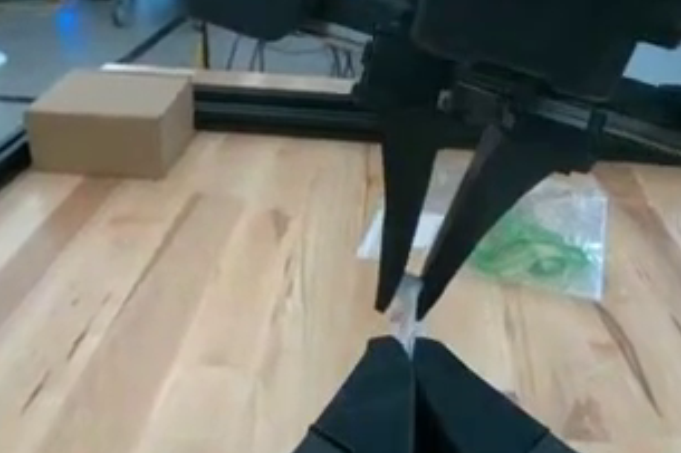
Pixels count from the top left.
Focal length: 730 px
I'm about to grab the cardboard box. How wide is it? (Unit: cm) Approximately 13.0cm.
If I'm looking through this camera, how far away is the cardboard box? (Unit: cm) Approximately 54.4cm.
